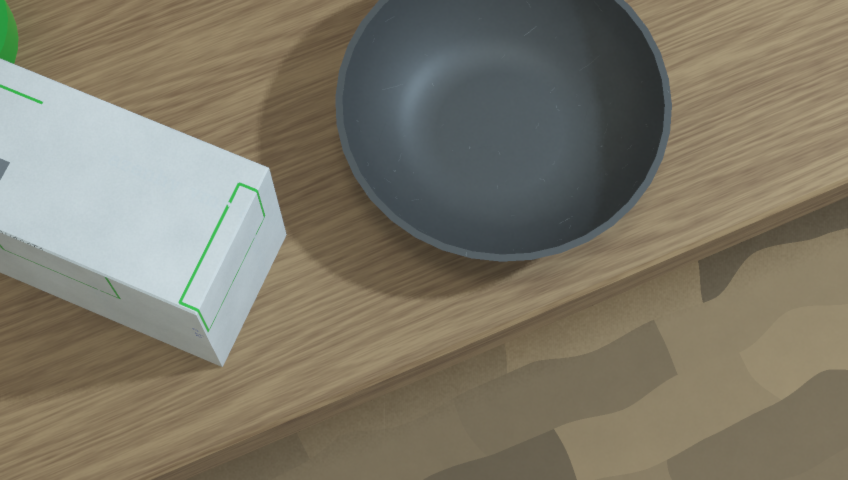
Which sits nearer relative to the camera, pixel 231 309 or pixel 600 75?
pixel 231 309

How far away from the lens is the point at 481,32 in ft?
2.327

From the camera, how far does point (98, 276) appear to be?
0.604 m

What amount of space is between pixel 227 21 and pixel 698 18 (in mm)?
213

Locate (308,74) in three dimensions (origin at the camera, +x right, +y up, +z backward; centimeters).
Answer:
(-5.2, 7.4, -71.3)

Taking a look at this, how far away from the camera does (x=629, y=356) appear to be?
1.432 metres

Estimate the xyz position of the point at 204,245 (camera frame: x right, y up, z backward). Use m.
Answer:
(-0.083, -0.002, -0.602)

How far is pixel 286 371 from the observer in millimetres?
670

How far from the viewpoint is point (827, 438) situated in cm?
140.8

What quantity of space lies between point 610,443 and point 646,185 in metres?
0.781

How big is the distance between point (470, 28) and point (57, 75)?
186 mm

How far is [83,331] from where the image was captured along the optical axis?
2.217ft

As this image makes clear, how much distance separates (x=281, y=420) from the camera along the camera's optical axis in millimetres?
664

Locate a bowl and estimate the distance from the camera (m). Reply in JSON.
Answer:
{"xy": [503, 120], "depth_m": 0.701}

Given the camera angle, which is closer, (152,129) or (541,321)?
(152,129)

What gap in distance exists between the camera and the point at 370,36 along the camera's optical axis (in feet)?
2.245

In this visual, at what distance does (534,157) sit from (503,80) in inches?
1.53
